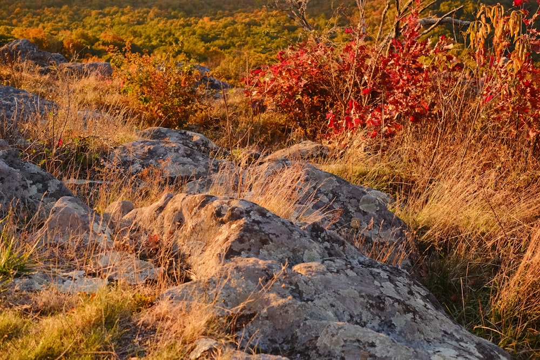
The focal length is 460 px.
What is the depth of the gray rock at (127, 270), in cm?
226.4
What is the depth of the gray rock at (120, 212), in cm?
301.4
